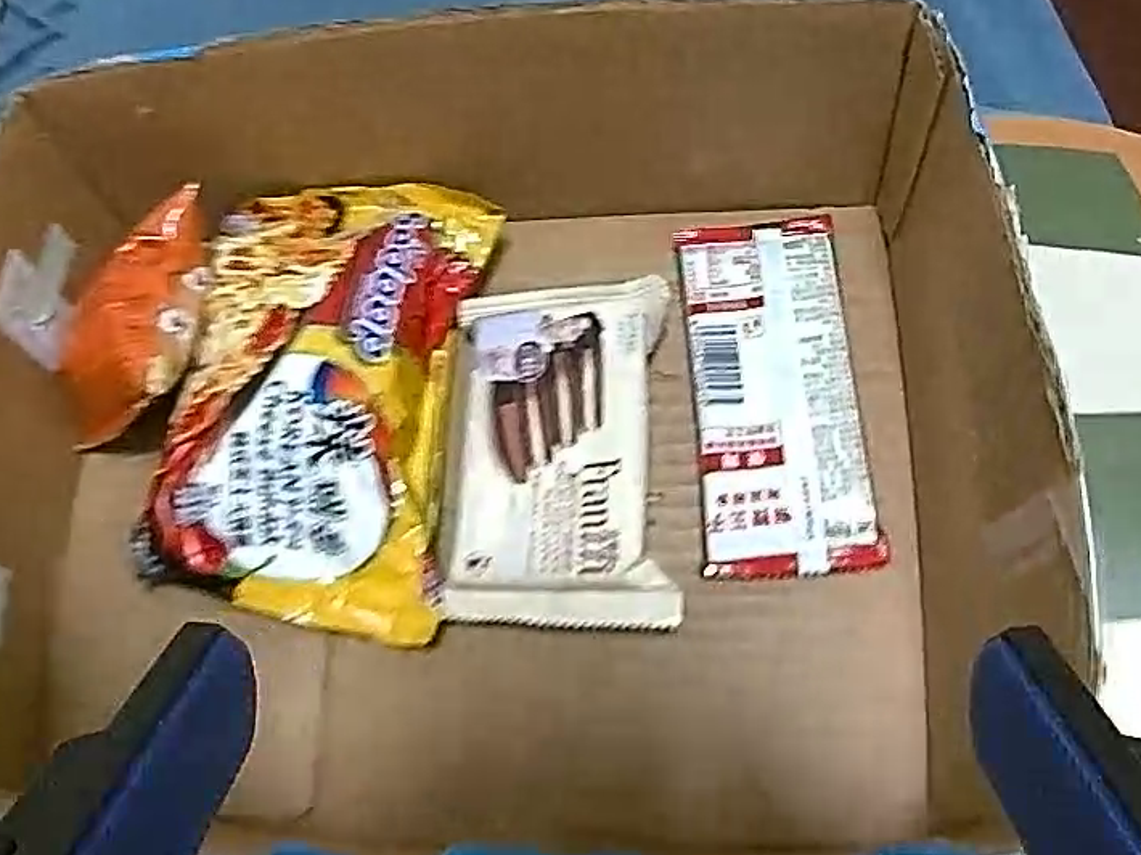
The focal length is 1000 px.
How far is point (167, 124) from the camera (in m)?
0.326
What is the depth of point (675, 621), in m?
0.287
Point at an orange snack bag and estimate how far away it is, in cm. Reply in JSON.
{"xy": [135, 327], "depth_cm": 30.9}
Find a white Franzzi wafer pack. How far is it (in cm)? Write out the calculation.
Position in the image: (563, 455)
Edges: (561, 288), (561, 622)
Apparent span = 622 - 288 = 334 px
Real span ≈ 11.0 cm
Depth = focal length × real span / apparent span = 1000 × 11.0 / 334 = 32.9 cm
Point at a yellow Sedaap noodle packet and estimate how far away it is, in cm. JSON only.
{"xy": [310, 431], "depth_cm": 30.3}
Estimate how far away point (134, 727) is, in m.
0.086
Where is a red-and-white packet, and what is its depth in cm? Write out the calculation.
Position in the image: (780, 397)
Edges: (695, 407), (857, 392)
Apparent span = √((857 - 695)² + (407 - 392)²) = 163 px
Real span ≈ 5.4 cm
Depth = focal length × real span / apparent span = 1000 × 5.4 / 163 = 33.1 cm
